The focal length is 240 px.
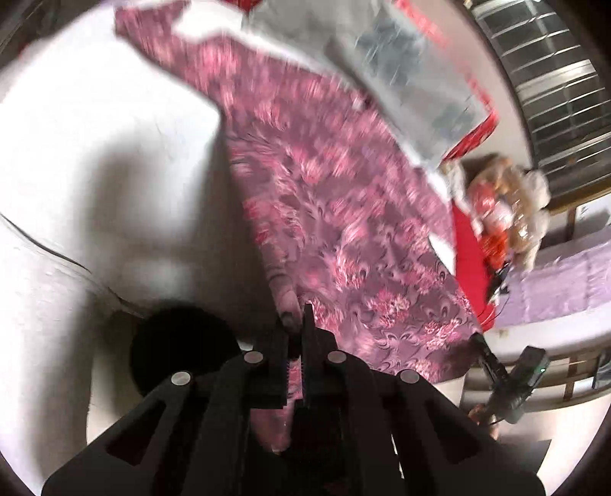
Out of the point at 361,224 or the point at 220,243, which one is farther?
the point at 361,224

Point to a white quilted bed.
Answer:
(95, 153)

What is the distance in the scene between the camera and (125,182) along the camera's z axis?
0.567ft

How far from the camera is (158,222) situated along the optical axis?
0.639 ft

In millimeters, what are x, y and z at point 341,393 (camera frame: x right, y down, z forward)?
(13, 49, 68)

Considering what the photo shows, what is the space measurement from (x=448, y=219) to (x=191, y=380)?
71.6 centimetres

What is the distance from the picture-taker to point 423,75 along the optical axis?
0.39 metres

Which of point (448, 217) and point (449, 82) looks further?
point (448, 217)

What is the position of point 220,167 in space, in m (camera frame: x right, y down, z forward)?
(-0.089, -0.086, 0.227)

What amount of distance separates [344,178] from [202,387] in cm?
34.0

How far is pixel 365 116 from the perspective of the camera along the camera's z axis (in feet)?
1.44

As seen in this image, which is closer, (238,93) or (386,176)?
(238,93)

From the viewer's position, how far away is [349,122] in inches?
15.62

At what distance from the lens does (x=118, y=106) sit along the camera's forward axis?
0.16 m

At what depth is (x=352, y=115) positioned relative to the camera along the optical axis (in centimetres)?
41.0

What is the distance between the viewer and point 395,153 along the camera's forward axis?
19.17 inches

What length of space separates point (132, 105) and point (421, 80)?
0.57 meters

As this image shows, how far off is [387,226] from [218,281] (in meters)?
0.29
